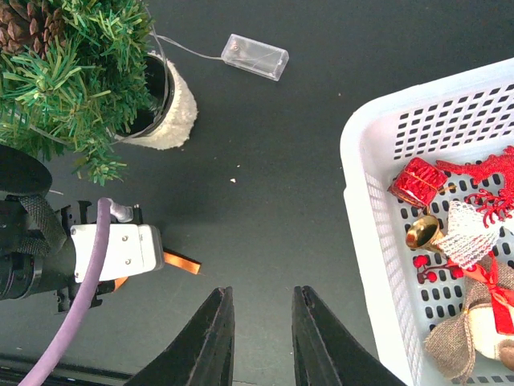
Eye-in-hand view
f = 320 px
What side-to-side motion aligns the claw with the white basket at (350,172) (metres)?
right: 0.066
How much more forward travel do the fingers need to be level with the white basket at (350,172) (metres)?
0.147
